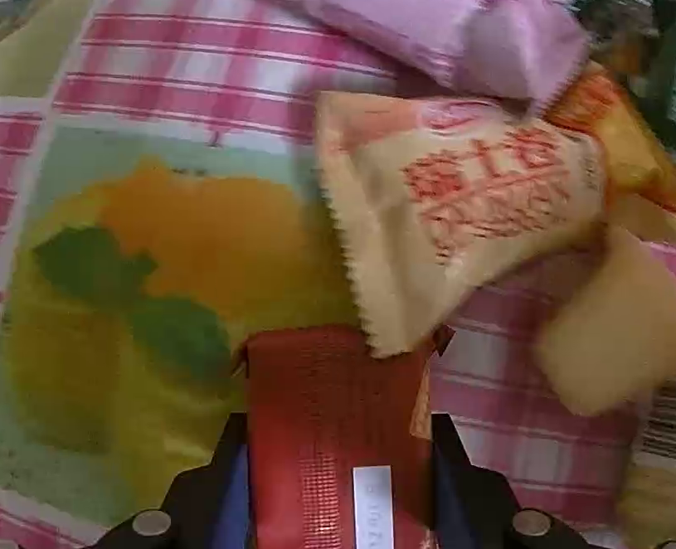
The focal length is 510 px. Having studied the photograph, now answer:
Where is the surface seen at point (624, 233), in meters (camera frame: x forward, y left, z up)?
(0.110, -0.070, 0.011)

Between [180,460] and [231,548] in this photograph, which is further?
[180,460]

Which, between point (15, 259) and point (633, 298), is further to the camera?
point (15, 259)

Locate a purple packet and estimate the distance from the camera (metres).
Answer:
(412, 2), 0.111 metres

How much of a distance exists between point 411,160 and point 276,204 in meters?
0.05

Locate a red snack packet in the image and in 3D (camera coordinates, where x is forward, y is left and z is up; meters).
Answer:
(342, 467), at (0.103, -0.001, -0.041)

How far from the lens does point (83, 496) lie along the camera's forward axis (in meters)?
0.12

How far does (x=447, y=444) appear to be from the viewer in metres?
0.10

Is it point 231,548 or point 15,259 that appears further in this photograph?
point 15,259

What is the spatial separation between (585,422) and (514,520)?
6.9 centimetres

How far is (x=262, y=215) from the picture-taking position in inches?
5.51

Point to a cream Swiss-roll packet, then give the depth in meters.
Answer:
[454,218], 0.103 meters

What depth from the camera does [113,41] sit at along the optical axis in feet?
0.49

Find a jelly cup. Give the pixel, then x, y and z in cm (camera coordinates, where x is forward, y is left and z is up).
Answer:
(620,334), at (10.3, -6.4, -1.3)

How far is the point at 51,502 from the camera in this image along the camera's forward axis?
4.76 inches

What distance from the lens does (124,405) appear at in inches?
5.04

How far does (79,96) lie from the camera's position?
5.75 inches

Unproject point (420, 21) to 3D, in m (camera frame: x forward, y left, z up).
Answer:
(0.112, -0.020, 0.062)

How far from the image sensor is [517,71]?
0.338 ft

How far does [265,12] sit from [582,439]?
168 millimetres

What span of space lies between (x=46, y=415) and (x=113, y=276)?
0.150 feet
